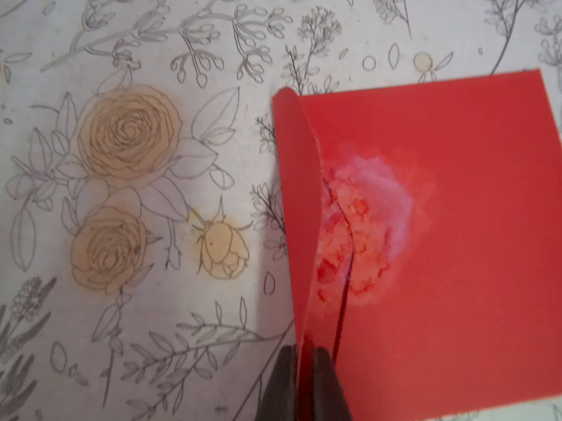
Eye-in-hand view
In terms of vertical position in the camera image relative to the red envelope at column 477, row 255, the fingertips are further down.
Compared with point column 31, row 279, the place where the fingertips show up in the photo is lower.
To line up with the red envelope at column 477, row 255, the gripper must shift right.
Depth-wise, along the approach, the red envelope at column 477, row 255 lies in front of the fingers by 2.3 cm.
